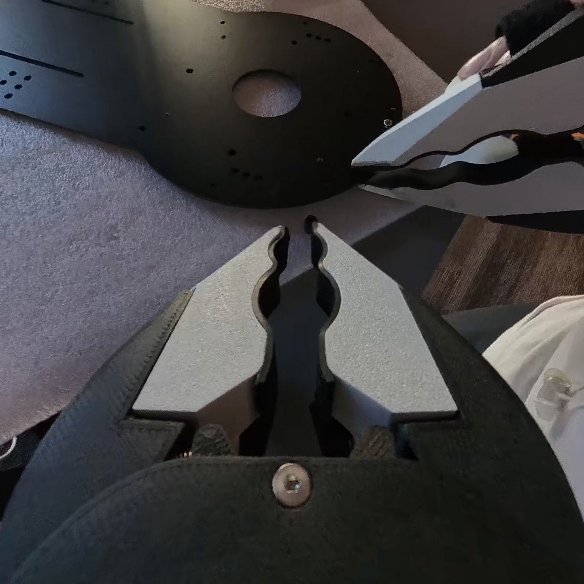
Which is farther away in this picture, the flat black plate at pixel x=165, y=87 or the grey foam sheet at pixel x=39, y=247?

The flat black plate

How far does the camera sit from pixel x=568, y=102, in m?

~0.107 metres

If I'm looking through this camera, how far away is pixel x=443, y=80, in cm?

~19.8 centimetres

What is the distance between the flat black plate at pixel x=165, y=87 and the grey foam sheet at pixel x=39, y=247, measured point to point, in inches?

~4.4 inches

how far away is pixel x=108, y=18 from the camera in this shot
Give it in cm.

~20.0 centimetres

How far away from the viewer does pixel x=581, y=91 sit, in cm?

~10.3 centimetres

